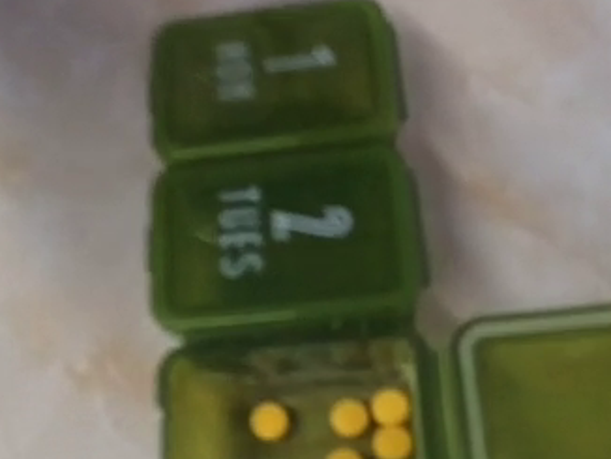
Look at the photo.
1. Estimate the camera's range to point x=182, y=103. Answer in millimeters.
Roughly 154 mm.
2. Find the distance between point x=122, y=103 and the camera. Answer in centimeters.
It's about 18.7 cm away.
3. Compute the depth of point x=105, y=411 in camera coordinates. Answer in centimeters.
That's 15.8 cm.
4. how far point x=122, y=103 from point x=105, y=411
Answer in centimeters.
They're about 6.3 cm apart.
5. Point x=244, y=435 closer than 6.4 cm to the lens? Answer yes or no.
no
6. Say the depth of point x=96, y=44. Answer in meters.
Maybe 0.195 m.
